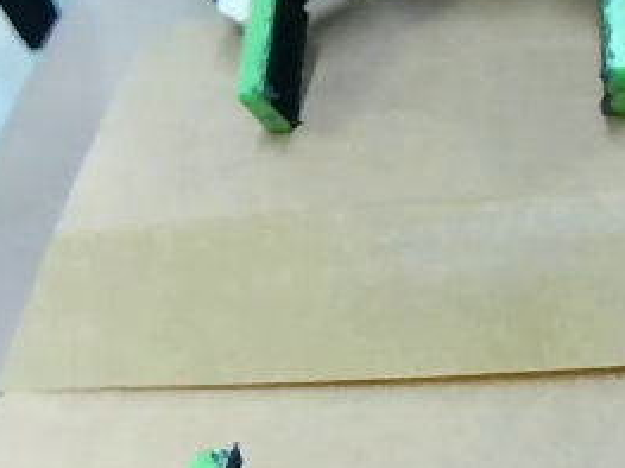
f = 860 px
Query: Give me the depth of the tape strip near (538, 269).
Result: 17.2 centimetres
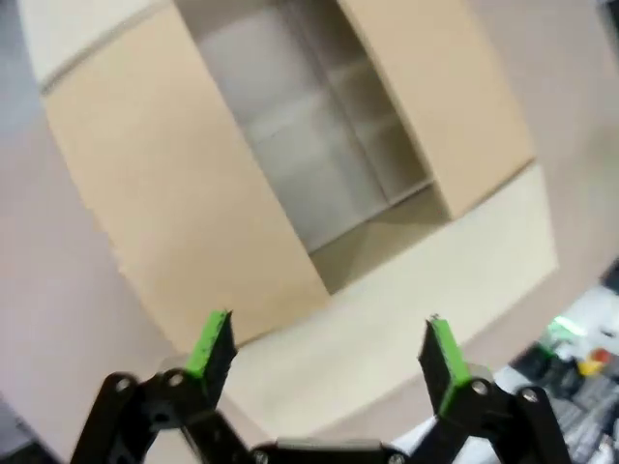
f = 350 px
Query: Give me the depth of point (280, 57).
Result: 31.3 centimetres
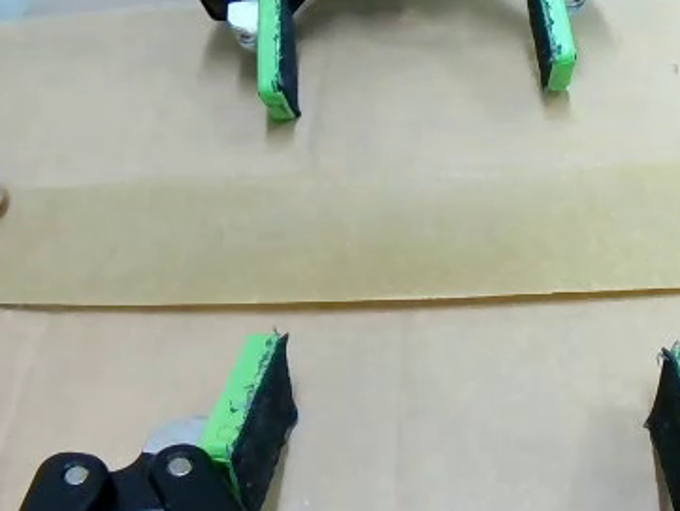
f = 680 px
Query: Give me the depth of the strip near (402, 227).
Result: 19.0 centimetres
